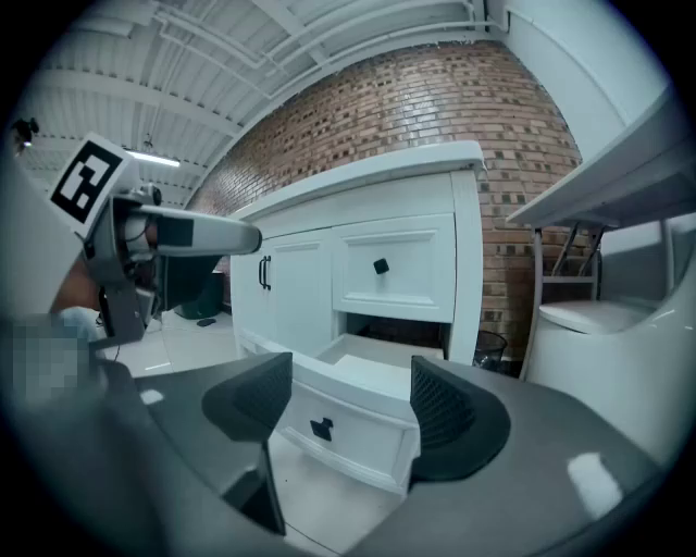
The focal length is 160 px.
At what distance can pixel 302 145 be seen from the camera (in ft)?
3.52

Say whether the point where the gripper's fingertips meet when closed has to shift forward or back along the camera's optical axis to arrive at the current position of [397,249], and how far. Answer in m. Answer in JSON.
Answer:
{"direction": "forward", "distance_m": 0.232}

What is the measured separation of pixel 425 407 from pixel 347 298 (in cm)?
33.8

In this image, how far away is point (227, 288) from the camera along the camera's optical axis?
69.27 inches

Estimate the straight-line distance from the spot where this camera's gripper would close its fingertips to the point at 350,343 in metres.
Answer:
0.32

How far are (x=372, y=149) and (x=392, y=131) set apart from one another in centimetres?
15.8

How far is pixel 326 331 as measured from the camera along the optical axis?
44.2 cm

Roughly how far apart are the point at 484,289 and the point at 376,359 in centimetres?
58.8

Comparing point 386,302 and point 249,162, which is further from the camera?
point 249,162

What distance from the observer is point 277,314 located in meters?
0.55

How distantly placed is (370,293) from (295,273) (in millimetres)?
251

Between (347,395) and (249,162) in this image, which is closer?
(347,395)

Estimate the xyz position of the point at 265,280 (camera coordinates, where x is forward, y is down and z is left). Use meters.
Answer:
(0.565, 0.013, 0.306)

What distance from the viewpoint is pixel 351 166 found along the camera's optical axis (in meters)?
0.34

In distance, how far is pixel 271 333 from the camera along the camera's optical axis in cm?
57.8

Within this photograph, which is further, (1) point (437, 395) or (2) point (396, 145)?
(2) point (396, 145)

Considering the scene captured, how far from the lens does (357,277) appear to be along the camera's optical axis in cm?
39.1

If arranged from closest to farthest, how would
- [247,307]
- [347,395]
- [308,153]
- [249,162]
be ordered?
[347,395] < [247,307] < [308,153] < [249,162]

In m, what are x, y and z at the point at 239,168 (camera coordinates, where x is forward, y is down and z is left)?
(1.664, -1.407, 1.418)

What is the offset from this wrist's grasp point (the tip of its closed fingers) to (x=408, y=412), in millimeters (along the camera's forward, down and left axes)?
(14, 73, -61)

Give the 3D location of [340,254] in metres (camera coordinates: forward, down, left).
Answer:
(0.409, -0.057, 0.021)

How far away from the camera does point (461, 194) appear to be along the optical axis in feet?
0.86

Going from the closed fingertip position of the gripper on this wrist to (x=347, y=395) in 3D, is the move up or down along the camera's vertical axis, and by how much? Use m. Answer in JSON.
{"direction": "down", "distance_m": 0.073}

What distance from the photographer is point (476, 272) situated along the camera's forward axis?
26.1 cm

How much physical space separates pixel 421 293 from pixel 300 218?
396 mm

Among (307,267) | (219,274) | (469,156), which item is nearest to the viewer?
(469,156)

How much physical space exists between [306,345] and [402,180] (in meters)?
0.53
